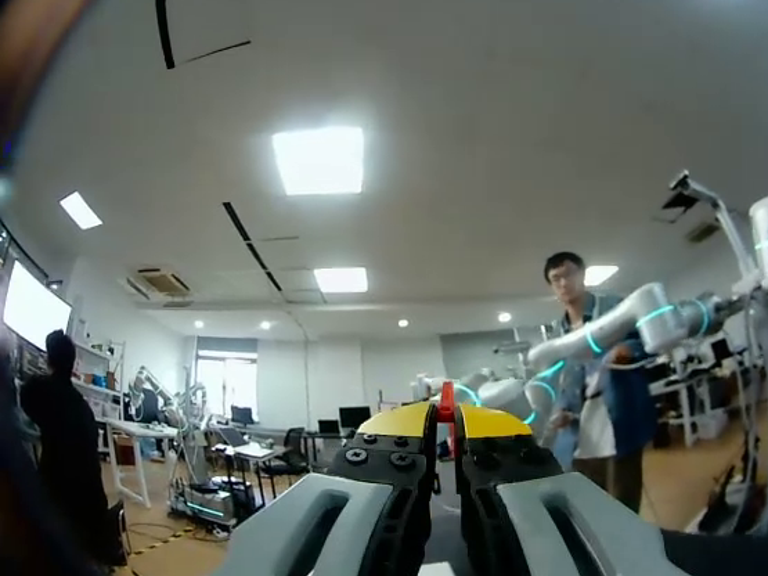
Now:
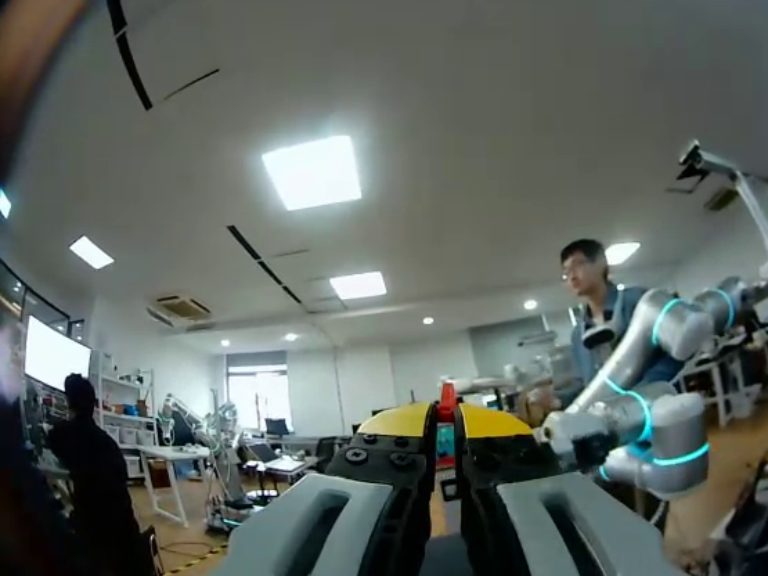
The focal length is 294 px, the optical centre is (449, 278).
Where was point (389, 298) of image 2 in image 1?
[369, 296]
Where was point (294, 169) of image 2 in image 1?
[301, 154]
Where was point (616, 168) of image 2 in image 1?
[605, 192]
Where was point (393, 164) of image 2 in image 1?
[397, 162]
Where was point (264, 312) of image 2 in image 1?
[243, 296]
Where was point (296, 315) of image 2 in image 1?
[275, 303]
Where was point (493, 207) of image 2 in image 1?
[483, 216]
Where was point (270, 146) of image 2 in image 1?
[282, 127]
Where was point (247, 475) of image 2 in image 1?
[210, 460]
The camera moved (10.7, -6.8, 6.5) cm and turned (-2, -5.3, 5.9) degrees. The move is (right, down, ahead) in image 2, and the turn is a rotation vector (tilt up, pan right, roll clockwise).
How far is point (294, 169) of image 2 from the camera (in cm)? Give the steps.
Match in image 1: (301, 154)
Lens distortion: too large to triangulate
Estimated depth ≈ 158.3 cm
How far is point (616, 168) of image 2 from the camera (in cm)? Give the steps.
Match in image 1: (605, 192)
Lens distortion: too large to triangulate
Estimated depth ≈ 222.4 cm
